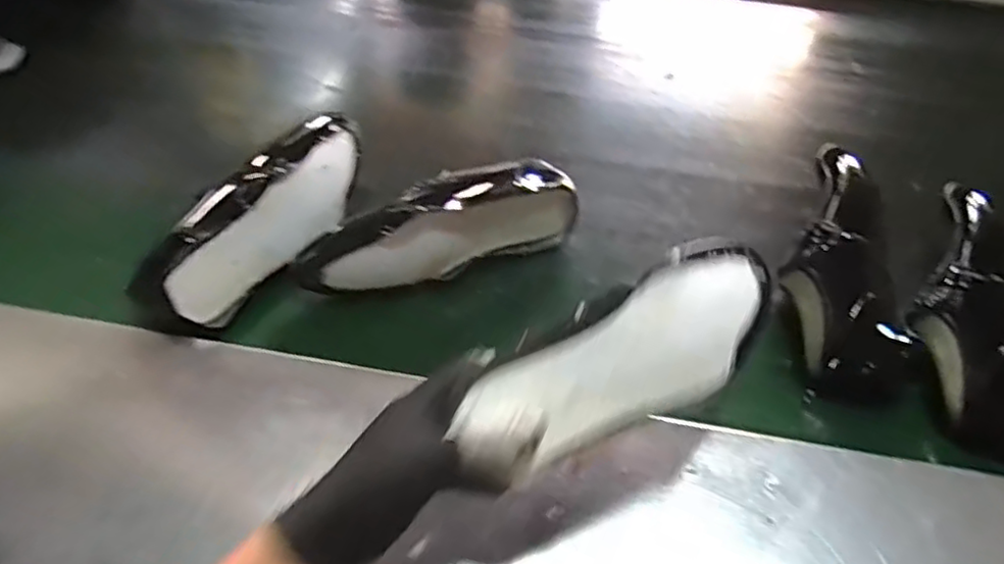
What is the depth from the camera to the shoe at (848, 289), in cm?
64.3
